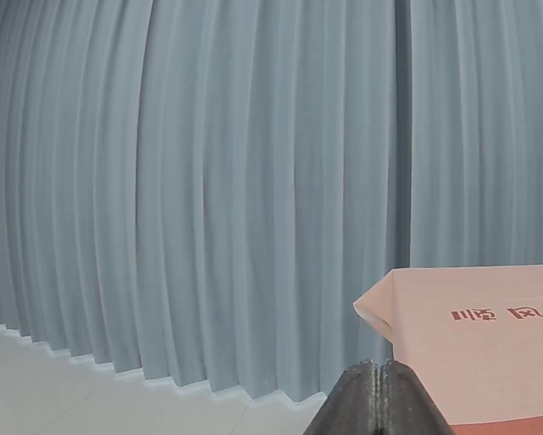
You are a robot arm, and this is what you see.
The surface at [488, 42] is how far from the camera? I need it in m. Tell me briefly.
Around 1.011 m.
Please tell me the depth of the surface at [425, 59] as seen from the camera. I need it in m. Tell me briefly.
Close to 1.076 m.
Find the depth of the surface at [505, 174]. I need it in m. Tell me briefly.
Looks like 1.031 m.
